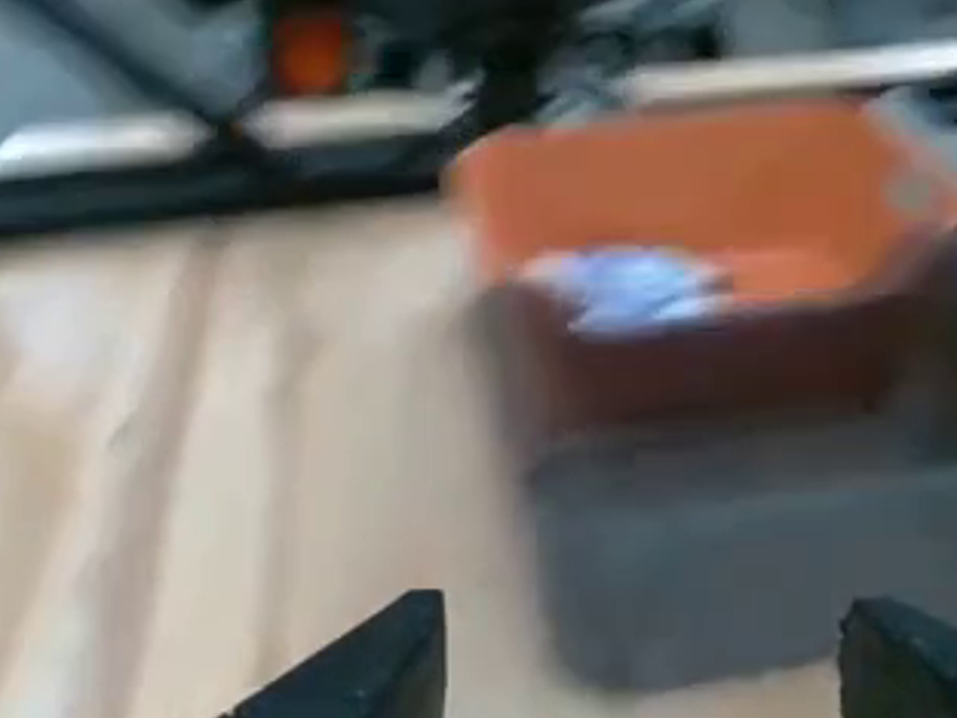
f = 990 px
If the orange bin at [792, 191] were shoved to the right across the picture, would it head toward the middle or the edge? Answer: The edge
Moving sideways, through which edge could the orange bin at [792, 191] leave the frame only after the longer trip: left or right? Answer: Left
